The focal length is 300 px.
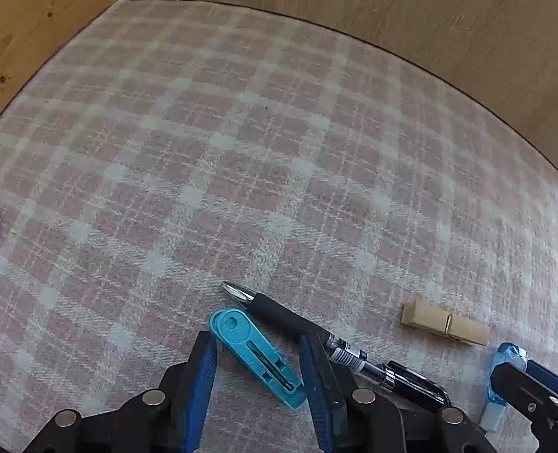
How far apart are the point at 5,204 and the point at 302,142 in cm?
19.2

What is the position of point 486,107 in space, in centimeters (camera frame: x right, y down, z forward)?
(20.7, -12.4, 23.0)

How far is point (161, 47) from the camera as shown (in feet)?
0.638

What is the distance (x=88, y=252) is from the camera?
0.427ft

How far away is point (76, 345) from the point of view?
0.369 feet

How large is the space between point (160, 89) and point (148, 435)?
194 millimetres

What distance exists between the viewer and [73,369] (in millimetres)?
108

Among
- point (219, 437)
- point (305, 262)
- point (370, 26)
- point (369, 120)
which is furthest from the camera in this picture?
point (370, 26)

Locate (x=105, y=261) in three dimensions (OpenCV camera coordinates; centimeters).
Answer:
(-8.5, 1.6, 13.0)

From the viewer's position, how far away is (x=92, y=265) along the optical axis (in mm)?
128

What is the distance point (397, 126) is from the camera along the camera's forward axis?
0.191m

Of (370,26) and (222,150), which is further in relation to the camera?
(370,26)

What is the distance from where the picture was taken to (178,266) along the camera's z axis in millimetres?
135

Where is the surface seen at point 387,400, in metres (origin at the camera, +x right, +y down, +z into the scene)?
(0.031, 0.047, 0.070)

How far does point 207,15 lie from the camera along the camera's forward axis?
0.219 meters

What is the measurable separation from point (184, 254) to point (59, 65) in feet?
0.708

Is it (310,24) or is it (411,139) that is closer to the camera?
(411,139)

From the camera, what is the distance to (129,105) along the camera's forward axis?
0.168 meters

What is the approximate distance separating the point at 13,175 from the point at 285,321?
194 millimetres

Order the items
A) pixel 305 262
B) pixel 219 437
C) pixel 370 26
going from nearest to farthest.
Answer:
pixel 219 437 < pixel 305 262 < pixel 370 26

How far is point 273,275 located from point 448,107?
21.1 centimetres

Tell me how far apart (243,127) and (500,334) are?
0.683 ft

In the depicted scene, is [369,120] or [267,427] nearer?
[267,427]
